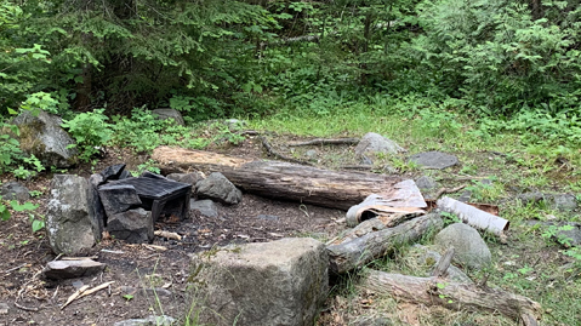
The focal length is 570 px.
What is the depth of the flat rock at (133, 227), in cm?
487.1
